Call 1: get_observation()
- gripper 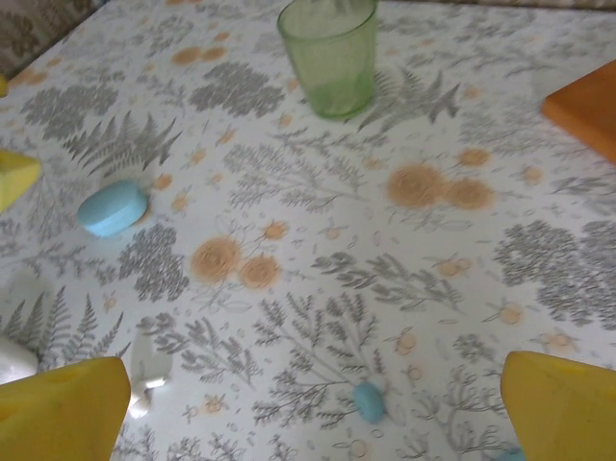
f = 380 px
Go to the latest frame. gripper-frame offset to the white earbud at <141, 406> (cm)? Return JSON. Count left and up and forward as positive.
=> {"left_cm": 11.3, "up_cm": -14.0, "forward_cm": 10.6}
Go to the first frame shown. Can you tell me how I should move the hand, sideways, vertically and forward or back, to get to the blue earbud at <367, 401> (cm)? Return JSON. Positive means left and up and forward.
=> {"left_cm": -3.2, "up_cm": -10.9, "forward_cm": 8.4}
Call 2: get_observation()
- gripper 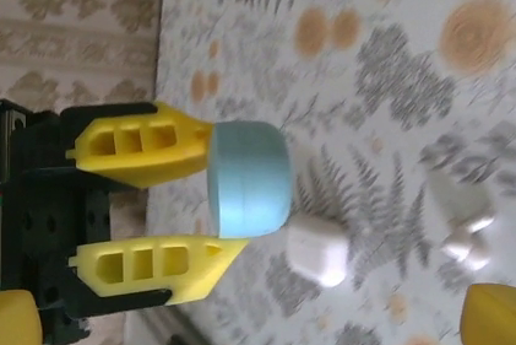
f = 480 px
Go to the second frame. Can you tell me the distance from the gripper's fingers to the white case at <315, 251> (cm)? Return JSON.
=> {"result_cm": 25.2}
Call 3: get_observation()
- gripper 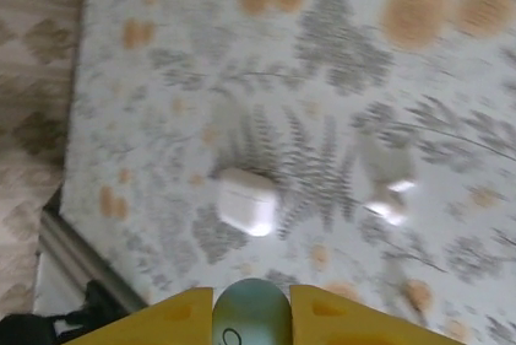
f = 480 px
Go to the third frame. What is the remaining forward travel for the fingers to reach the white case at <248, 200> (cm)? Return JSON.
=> {"result_cm": 22.9}
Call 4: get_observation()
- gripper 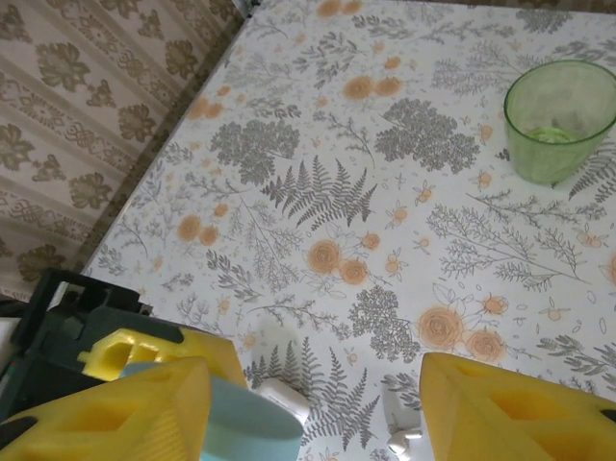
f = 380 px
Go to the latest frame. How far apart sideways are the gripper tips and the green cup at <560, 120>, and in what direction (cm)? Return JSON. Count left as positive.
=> {"left_cm": -24.2}
